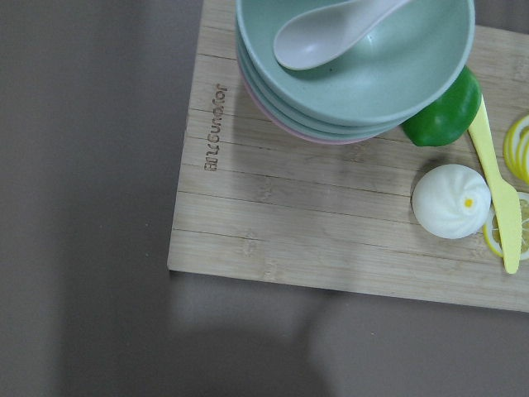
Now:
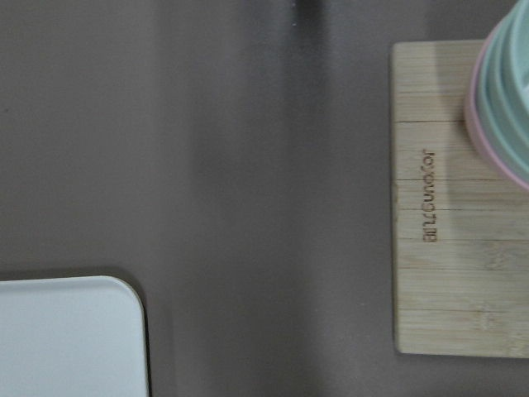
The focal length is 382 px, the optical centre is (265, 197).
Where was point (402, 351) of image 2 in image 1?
[170, 267]
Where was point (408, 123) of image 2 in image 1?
[207, 57]
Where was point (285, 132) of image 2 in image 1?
[95, 47]
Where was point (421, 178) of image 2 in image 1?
[212, 110]
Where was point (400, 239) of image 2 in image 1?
[183, 164]
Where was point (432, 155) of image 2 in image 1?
[224, 91]
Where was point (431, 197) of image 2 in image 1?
[218, 129]
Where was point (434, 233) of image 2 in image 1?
[215, 163]
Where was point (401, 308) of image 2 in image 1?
[174, 228]
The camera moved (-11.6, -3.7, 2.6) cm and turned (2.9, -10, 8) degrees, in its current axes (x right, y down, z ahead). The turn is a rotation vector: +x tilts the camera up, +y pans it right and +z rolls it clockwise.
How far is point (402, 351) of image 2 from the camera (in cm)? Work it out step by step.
In image 1: (170, 267)
Lens distortion: small
Corrected for the turn = (170, 267) rotated by (-2.9, 10, -8) degrees = (249, 293)
Shift in x = 249 - 402 = -153 px
Pixels from centre = 249 - 265 = -16 px
Depth = (focal length · move right - pixels from centre · move ahead) / shift = (382 · (-11.6) - (-16) · 2.6) / (-153) = (-4431.2 - (-41.6)) / (-153) = -4389.6 / (-153) = 28.7 cm
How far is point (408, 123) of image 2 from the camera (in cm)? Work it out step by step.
In image 1: (207, 57)
Lens distortion: small
Corrected for the turn = (207, 57) rotated by (-2.9, 10, -8) degrees = (257, 85)
Shift in x = 257 - 408 = -151 px
Pixels from centre = 257 - 265 = -8 px
Depth = (focal length · move right - pixels from centre · move ahead) / shift = (382 · (-11.6) - (-8) · 2.6) / (-151) = (-4431.2 - (-20.8)) / (-151) = -4410.4 / (-151) = 29.2 cm
